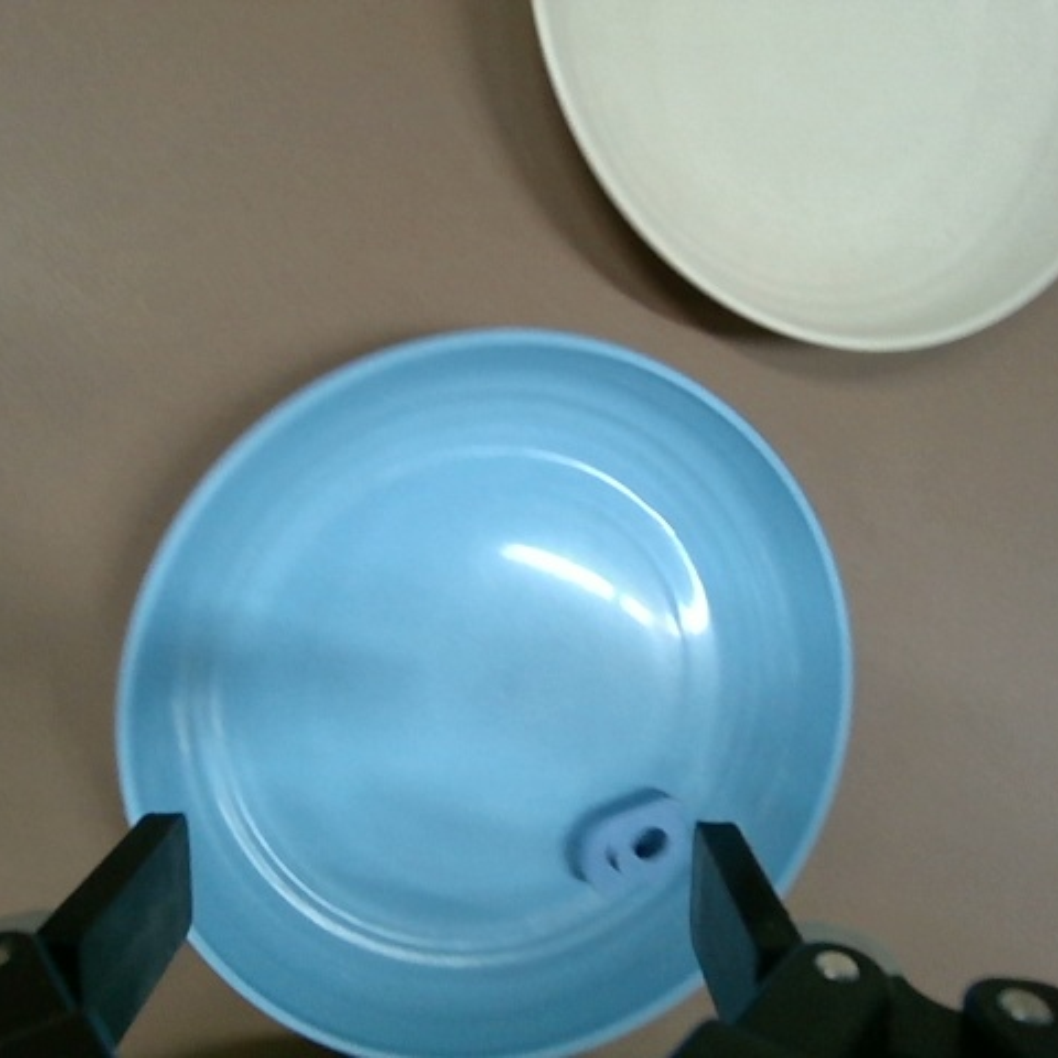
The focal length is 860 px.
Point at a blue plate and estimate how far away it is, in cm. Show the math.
Position in the image: (336, 664)
Edge pixels: (117, 694), (849, 694)
Size in pixels = 849 - 117 = 732 px
True size ≈ 19.8 cm
Depth = focal length · true size / size in pixels = 860 · 19.8 / 732 = 23.3 cm
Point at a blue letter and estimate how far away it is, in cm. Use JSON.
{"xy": [624, 838], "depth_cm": 25.2}
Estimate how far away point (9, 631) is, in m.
0.22
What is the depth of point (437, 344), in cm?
20.9
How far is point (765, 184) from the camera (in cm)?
25.1
